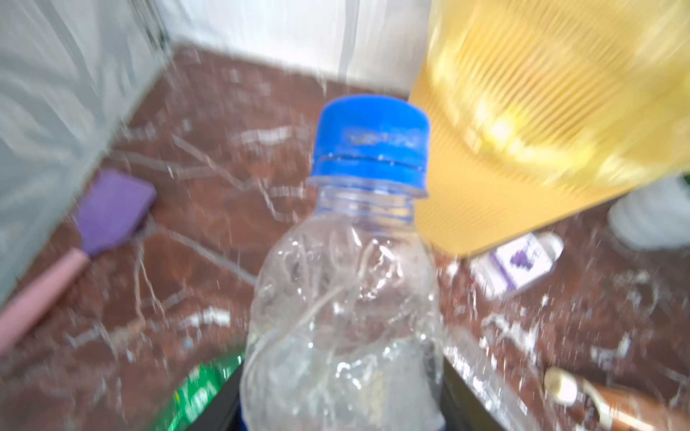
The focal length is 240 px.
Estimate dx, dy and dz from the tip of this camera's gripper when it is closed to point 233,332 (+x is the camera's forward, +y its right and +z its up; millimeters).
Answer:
(195, -131, -80)

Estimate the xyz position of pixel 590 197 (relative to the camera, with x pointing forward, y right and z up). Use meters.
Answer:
(0.210, 0.215, 0.014)

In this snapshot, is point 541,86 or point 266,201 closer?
point 541,86

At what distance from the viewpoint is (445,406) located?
6.2 cm

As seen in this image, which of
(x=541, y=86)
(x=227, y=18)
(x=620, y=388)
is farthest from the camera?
(x=227, y=18)

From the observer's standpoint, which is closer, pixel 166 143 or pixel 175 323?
pixel 175 323

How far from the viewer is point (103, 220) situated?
303 millimetres

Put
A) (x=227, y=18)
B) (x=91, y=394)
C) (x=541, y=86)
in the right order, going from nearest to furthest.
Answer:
(x=541, y=86) < (x=91, y=394) < (x=227, y=18)

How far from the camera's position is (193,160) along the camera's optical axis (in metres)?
0.38

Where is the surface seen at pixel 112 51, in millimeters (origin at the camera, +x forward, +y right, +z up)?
(434, -416, 274)

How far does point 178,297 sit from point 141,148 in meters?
0.23

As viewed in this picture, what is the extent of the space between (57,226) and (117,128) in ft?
0.52

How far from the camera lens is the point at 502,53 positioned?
0.17m

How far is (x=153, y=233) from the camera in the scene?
1.051 feet

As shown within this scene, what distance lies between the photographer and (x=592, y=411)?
32.0 cm

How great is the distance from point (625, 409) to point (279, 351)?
0.46 meters

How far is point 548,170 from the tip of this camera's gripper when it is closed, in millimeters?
204

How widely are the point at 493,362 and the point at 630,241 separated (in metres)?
0.40

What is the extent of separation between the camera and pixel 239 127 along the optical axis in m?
0.42

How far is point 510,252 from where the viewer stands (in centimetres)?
36.3

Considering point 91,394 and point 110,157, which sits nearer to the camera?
point 91,394

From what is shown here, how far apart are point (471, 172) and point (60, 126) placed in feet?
1.92

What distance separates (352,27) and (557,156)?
0.45 metres

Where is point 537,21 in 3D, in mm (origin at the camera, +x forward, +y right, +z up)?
(151, 121, 113)

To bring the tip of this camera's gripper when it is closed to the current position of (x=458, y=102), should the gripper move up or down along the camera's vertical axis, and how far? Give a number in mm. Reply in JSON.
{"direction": "up", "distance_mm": 140}

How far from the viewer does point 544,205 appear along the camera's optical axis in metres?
0.23

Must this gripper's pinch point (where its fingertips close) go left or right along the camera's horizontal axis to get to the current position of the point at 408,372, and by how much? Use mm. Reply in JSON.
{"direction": "right", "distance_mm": 17}
